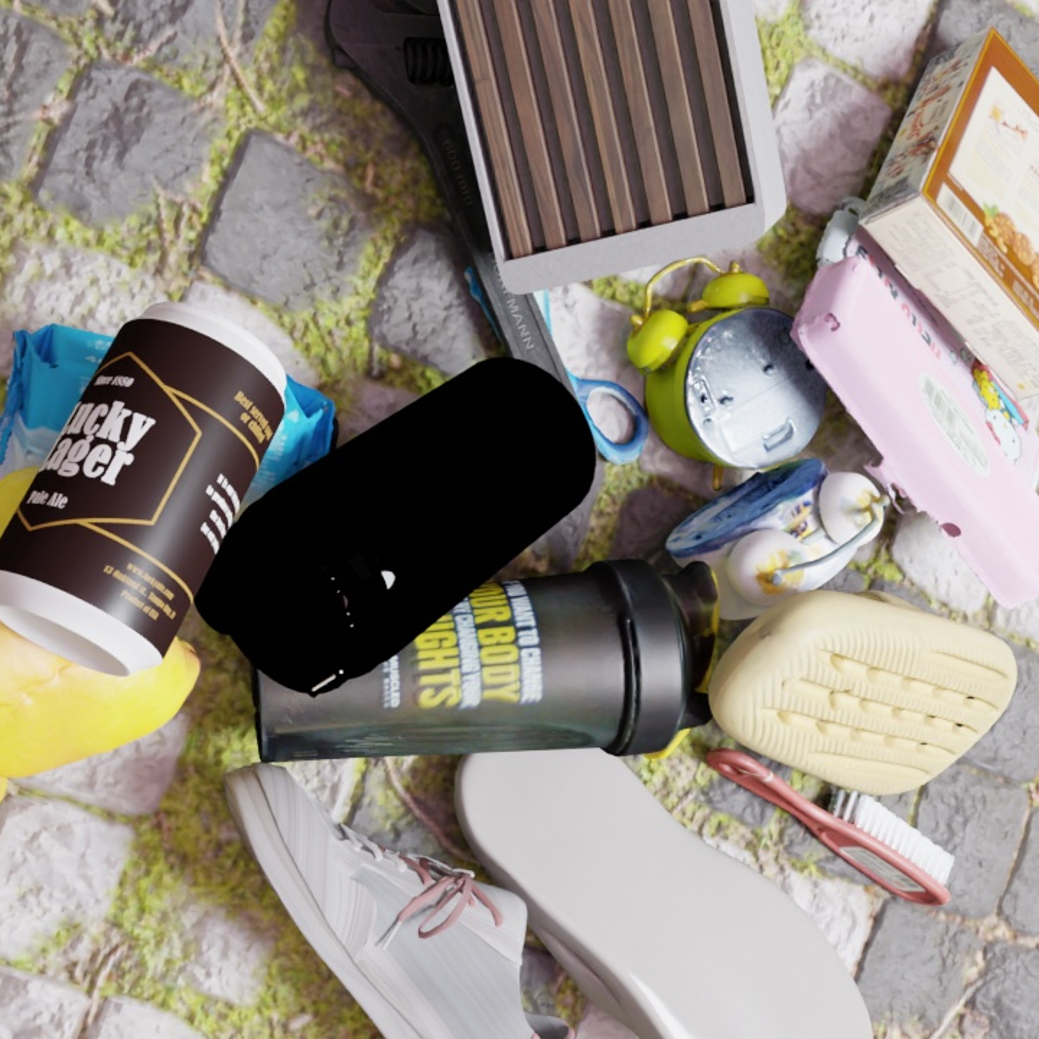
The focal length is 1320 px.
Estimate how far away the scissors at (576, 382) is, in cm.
68.1
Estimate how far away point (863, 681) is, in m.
0.643
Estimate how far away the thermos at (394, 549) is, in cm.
57.5
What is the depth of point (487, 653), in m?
0.583
